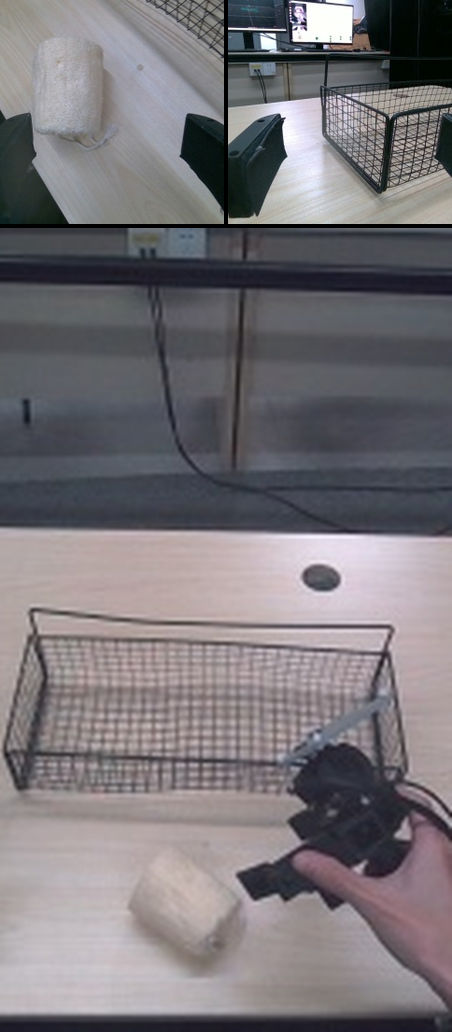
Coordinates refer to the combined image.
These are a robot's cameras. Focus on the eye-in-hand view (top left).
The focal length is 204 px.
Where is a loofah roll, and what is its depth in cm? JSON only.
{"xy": [68, 93], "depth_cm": 15.8}
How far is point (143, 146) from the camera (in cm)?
18.7
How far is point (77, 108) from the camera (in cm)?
15.6
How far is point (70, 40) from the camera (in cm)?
16.2
